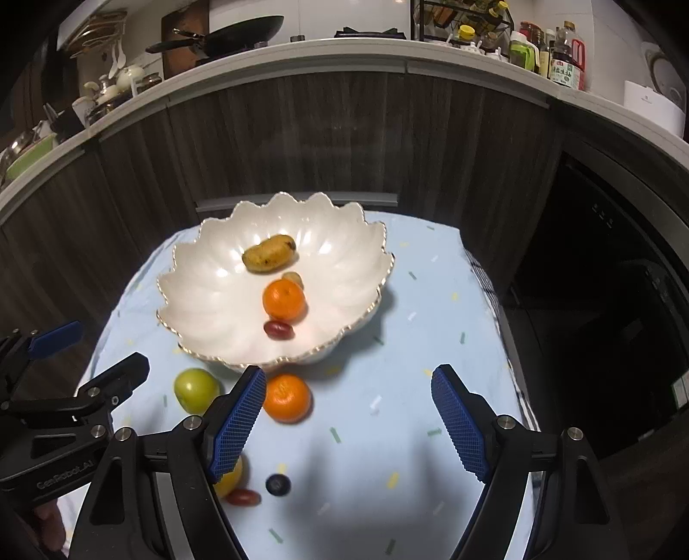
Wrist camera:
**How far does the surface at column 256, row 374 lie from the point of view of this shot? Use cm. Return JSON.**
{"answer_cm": 10.3}

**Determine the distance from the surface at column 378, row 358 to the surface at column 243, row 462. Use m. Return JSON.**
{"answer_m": 0.169}

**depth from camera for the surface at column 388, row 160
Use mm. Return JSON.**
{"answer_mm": 553}

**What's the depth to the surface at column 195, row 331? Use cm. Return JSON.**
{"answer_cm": 26.1}

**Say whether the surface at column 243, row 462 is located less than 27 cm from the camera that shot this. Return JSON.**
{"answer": true}

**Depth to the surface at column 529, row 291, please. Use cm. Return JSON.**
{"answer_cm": 63.5}

